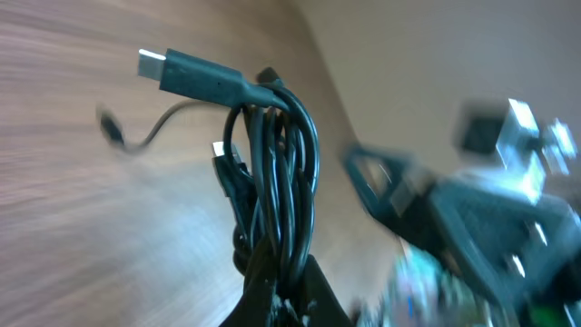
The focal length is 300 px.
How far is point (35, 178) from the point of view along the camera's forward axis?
0.231 m

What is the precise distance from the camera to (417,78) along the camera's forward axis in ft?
2.658

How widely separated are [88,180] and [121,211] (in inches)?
1.55

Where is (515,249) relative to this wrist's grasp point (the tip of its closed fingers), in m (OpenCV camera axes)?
(0.123, 0.012, 0.063)

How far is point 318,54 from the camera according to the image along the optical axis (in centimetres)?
90.2

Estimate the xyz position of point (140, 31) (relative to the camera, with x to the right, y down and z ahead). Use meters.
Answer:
(-0.190, -0.167, 0.367)

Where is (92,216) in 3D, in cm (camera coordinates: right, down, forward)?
(-17.3, 4.5, 25.3)

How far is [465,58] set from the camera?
0.746 meters

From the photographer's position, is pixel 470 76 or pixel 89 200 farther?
pixel 470 76

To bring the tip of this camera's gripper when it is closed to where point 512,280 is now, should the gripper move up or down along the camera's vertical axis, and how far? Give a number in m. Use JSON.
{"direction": "down", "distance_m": 0.028}

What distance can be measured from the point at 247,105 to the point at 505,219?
151mm

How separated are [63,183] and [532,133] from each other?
368mm

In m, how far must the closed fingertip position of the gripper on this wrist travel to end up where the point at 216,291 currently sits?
0.270

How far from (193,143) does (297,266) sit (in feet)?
1.074

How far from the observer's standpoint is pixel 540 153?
0.215m

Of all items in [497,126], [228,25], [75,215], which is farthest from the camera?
[228,25]

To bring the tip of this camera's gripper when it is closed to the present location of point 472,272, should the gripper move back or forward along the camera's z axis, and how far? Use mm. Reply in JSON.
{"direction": "forward", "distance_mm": 58}

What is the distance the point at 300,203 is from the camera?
9.3 cm

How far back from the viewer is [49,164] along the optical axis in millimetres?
241

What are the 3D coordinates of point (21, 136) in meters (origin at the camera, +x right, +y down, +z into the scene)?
(-0.215, -0.022, 0.232)

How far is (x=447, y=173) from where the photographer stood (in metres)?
0.821

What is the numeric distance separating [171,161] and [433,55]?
0.737 meters

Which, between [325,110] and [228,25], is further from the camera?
[325,110]

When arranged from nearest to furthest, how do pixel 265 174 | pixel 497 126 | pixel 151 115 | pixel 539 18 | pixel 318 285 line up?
pixel 318 285 → pixel 265 174 → pixel 497 126 → pixel 151 115 → pixel 539 18

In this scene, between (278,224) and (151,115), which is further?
(151,115)

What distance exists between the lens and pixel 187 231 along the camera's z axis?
1.070 ft

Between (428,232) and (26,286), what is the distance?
292 millimetres
